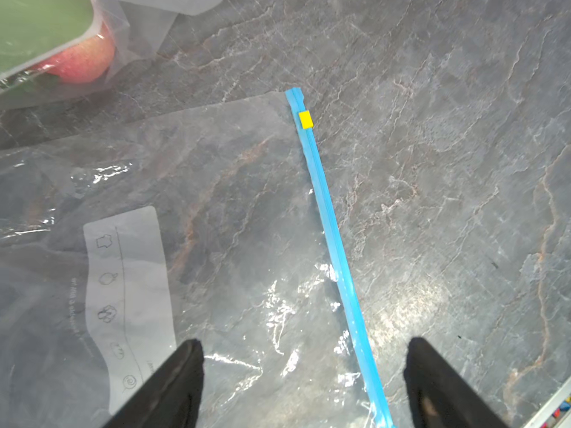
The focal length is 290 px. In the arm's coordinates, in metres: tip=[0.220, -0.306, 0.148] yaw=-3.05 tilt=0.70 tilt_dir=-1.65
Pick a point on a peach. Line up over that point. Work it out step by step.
Peach: at (84, 58)
Where the gripper would land: (274, 300)
Offset right in the image ≈ -0.135 m
Offset up in the image ≈ 0.156 m
Image right, in the arm's axes = (cos(yaw), sin(yaw)) = (cos(-3.05), sin(-3.05)) = (-0.996, -0.091)
Image up, in the arm's axes = (-sin(yaw), cos(yaw)) = (0.091, -0.996)
Move = offset right · image right + offset up · image up = -0.135 · (-0.996, -0.091) + 0.156 · (0.091, -0.996) = (0.149, -0.143) m
Goal = tip + move = (0.220, -0.306) + (0.149, -0.143) = (0.369, -0.449) m
Length of the move = √(0.149² + (-0.143)²) = 0.207 m
Lined up already (within 0.02 m)? 0.207 ≥ 0.02, so no
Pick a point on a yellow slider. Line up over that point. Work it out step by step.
Yellow slider: at (305, 119)
Where the gripper would land: (274, 300)
Offset right in the image ≈ 0.024 m
Offset up in the image ≈ 0.140 m
Image right, in the arm's axes = (cos(yaw), sin(yaw)) = (cos(-3.05), sin(-3.05)) = (-0.996, -0.091)
Image up, in the arm's axes = (-sin(yaw), cos(yaw)) = (0.091, -0.996)
Move = offset right · image right + offset up · image up = 0.024 · (-0.996, -0.091) + 0.140 · (0.091, -0.996) = (-0.011, -0.142) m
Goal = tip + move = (0.220, -0.306) + (-0.011, -0.142) = (0.209, -0.448) m
Length of the move = √((-0.011)² + (-0.142)²) = 0.142 m
Lined up already (within 0.02 m)? 0.142 ≥ 0.02, so no
